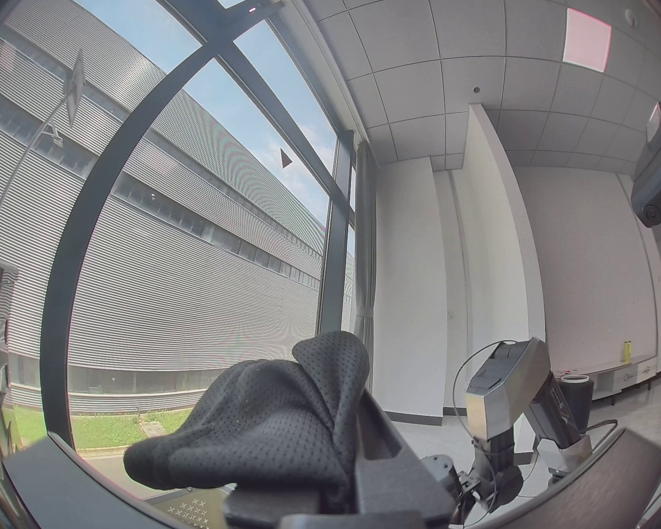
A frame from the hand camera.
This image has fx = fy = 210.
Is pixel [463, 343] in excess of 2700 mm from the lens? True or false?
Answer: false
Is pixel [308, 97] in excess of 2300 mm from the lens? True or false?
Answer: false
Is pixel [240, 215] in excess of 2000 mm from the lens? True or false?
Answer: false
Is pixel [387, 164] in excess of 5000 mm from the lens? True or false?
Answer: false
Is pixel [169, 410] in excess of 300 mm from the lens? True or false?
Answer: true
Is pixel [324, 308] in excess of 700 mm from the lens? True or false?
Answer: true
